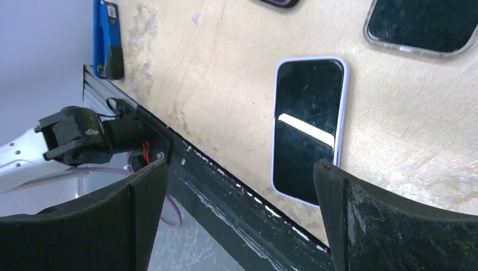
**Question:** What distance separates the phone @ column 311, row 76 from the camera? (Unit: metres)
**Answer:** 0.241 m.

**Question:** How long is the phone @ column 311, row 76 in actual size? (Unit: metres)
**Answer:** 0.150 m.

